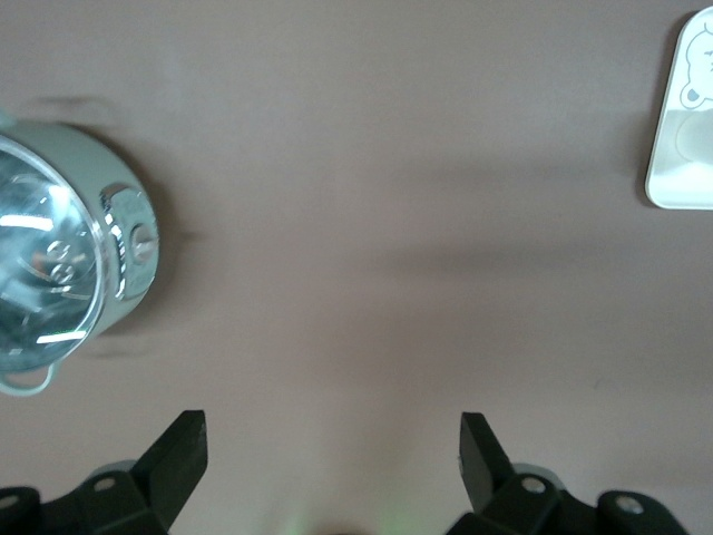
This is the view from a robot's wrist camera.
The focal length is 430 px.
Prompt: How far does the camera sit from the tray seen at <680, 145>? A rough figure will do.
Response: The tray seen at <680, 145> sits 52 cm from the camera.

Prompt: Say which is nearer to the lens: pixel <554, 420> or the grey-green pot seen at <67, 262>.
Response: Depth-wise, of pixel <554, 420> and the grey-green pot seen at <67, 262>, the nearer is the grey-green pot seen at <67, 262>.

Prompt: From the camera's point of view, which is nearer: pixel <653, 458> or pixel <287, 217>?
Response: Depth-wise, of pixel <653, 458> and pixel <287, 217>, the nearer is pixel <287, 217>.

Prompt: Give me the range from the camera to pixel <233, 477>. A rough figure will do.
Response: The estimated depth of pixel <233, 477> from the camera is 64 cm.

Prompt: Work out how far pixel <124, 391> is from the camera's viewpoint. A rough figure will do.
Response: The picture puts pixel <124, 391> at a depth of 60 cm.

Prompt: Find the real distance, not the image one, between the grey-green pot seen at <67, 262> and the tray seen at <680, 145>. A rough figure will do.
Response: The vector from the grey-green pot seen at <67, 262> to the tray seen at <680, 145> has a length of 74 cm.

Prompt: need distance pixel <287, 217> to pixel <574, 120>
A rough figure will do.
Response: Pixel <287, 217> and pixel <574, 120> sit about 36 cm from each other.

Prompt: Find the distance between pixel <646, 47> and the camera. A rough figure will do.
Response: Pixel <646, 47> has a depth from the camera of 49 cm.

